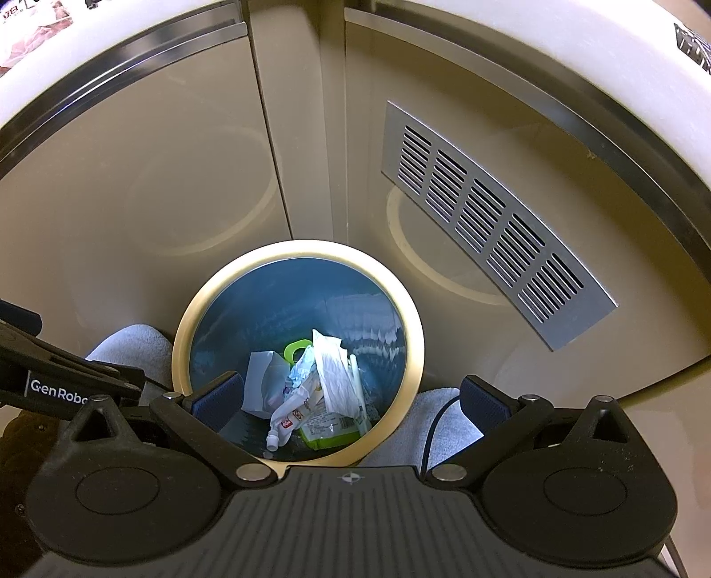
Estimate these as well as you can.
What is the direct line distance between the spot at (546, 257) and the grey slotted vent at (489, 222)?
approx. 5.0 cm
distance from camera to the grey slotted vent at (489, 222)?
approx. 22.1 cm
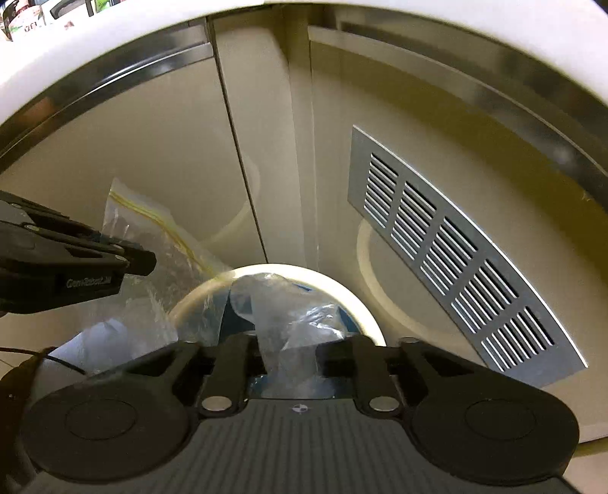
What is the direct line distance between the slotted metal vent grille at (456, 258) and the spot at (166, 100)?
approx. 26.6 cm
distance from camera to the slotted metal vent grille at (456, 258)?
approx. 17.0 cm
